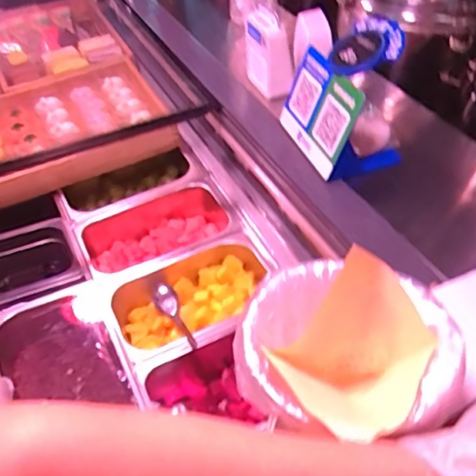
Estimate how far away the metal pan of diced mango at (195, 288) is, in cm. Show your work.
Edges: (119, 327), (263, 265)
Real span ≈ 25.0 cm
Apparent span = √((263 − 119)² + (327 − 265)²) = 157 px
Focal length ≈ 530 px
Distance from the camera = focal length × real span ÷ apparent span = 530 × 25.0 ÷ 157 = 84.4 cm
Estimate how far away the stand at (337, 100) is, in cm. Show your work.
Edges: (365, 22), (365, 173)
Real span ≈ 21.1 cm
Apparent span = 173 − 22 = 151 px
Distance from the camera = focal length × real span ÷ apparent span = 530 × 21.1 ÷ 151 = 74.1 cm
